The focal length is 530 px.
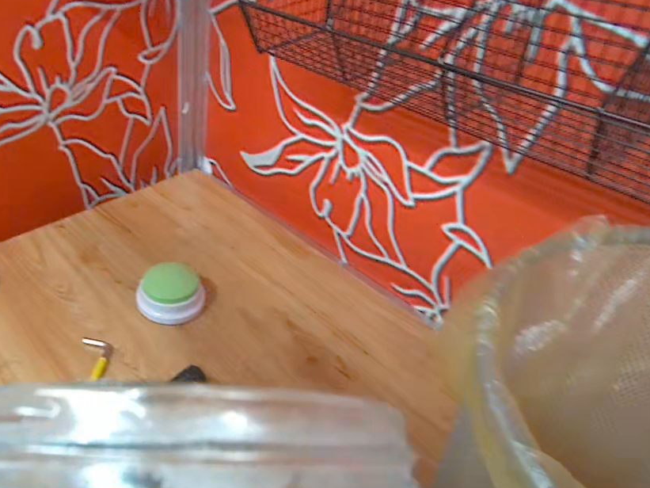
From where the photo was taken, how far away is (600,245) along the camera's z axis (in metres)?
0.34

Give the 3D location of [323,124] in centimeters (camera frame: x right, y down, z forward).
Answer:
(-1.2, -15.0, 76.6)

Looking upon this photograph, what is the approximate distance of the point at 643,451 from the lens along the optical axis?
42.2 cm

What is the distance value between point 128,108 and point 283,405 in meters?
0.87

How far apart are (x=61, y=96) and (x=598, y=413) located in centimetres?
71.8

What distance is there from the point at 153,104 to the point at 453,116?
1.578 ft

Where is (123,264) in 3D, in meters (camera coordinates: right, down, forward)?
(-0.280, 0.024, 0.698)

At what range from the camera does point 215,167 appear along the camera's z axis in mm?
955

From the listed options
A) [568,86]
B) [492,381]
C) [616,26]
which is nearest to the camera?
[492,381]

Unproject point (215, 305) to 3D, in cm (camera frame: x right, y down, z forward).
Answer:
(-14.1, 7.2, 66.7)

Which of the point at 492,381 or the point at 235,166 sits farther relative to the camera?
the point at 235,166

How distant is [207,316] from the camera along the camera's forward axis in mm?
649

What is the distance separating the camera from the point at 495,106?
61.4 centimetres

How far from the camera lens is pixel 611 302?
0.36m

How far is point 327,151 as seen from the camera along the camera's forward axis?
2.552ft

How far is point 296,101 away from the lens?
2.576ft

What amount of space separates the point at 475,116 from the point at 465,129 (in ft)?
0.05

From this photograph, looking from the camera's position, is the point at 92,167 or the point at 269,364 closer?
the point at 269,364

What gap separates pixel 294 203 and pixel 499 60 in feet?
1.12

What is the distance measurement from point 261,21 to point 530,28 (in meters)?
0.35

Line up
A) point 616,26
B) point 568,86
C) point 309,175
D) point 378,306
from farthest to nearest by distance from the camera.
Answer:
point 309,175, point 378,306, point 568,86, point 616,26

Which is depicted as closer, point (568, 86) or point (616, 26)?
point (616, 26)

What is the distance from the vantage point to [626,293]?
1.198 feet
